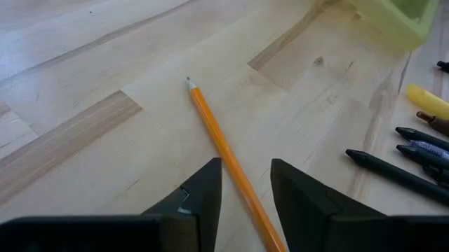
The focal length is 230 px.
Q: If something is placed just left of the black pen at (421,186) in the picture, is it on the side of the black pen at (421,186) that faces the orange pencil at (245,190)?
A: yes
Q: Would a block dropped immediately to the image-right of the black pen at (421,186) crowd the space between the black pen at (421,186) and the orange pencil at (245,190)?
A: no
